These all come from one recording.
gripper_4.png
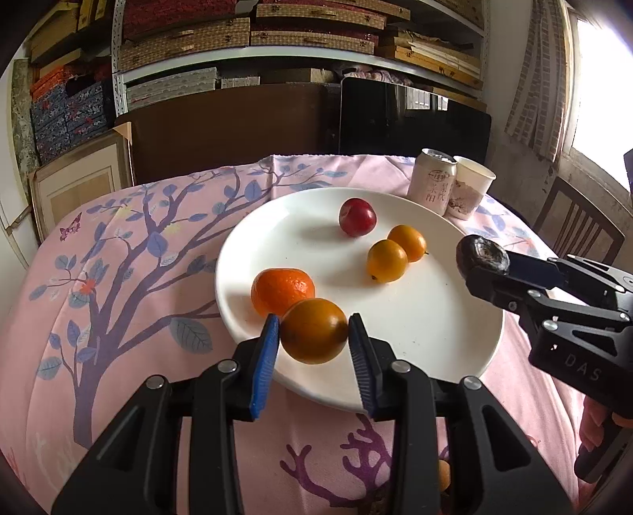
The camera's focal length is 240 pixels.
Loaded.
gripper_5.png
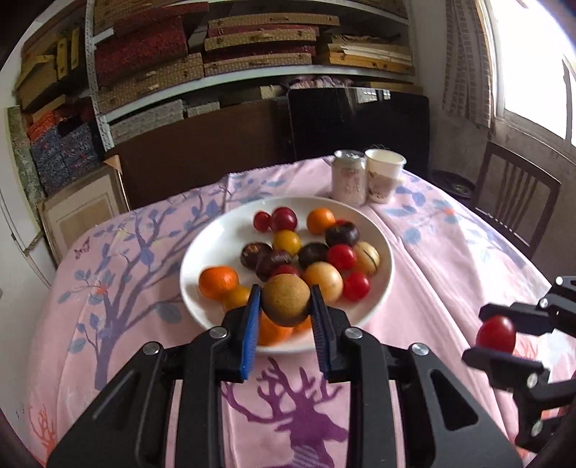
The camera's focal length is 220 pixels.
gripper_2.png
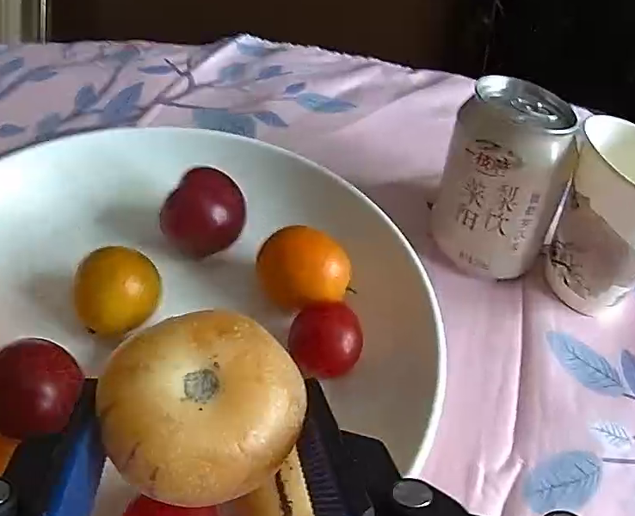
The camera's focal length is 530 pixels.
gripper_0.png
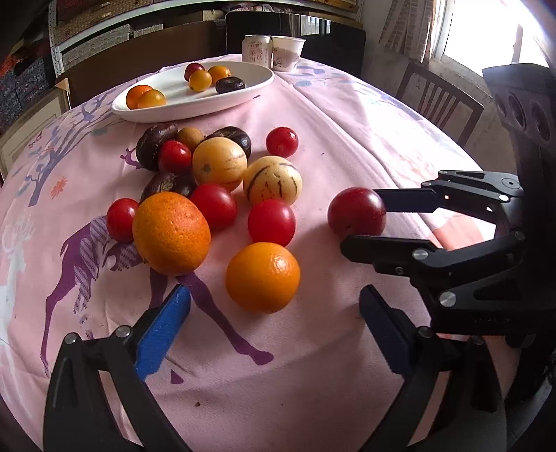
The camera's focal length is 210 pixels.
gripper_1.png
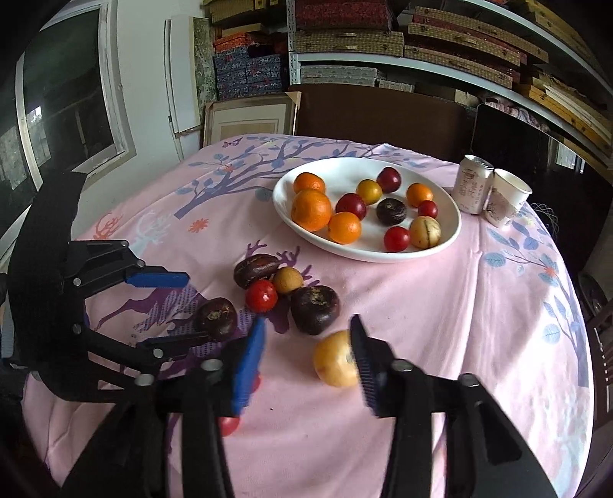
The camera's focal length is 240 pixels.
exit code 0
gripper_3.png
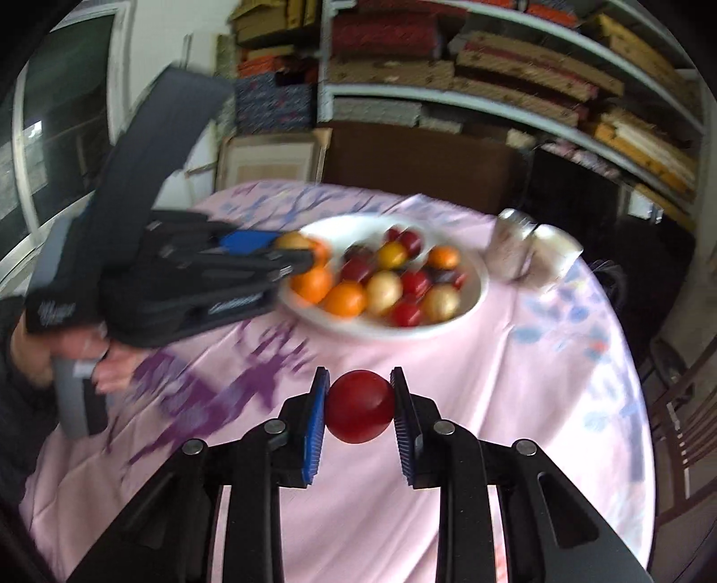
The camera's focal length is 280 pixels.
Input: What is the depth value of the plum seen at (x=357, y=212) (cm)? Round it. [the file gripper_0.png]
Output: Approx. 12 centimetres
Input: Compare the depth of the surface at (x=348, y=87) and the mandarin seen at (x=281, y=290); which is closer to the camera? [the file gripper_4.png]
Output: The mandarin seen at (x=281, y=290)
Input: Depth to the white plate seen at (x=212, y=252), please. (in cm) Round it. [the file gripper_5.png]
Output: Approx. 29 centimetres
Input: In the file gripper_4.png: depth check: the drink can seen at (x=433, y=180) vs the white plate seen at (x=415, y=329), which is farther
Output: The drink can
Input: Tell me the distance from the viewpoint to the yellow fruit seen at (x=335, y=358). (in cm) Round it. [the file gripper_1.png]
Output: Approx. 15 centimetres
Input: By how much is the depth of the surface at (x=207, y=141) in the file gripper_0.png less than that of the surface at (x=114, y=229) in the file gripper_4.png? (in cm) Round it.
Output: 12 centimetres
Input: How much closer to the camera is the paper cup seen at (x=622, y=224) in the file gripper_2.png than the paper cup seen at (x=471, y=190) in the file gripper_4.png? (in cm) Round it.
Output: 7 centimetres
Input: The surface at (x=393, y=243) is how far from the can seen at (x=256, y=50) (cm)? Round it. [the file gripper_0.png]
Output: Approx. 44 centimetres
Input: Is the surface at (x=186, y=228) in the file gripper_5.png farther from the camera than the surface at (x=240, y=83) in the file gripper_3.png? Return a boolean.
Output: False
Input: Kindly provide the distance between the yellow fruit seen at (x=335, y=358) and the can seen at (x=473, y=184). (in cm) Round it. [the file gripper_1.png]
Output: Approx. 34 centimetres
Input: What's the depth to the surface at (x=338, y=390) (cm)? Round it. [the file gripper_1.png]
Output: Approx. 16 centimetres
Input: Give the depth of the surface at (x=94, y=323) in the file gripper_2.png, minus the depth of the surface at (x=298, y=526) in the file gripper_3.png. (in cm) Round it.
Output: 5 centimetres
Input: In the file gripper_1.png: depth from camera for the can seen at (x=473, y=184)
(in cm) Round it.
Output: Approx. 29 centimetres
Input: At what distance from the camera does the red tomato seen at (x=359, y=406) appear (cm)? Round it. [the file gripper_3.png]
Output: Approx. 10 centimetres
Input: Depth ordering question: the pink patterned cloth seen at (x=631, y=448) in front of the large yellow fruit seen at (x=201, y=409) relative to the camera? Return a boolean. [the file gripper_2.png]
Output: False
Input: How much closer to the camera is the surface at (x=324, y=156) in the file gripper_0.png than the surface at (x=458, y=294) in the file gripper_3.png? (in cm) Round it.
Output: 12 centimetres
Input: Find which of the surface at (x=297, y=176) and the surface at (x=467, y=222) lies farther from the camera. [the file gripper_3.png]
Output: The surface at (x=297, y=176)
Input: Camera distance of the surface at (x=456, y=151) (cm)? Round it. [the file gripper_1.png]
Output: Approx. 84 centimetres
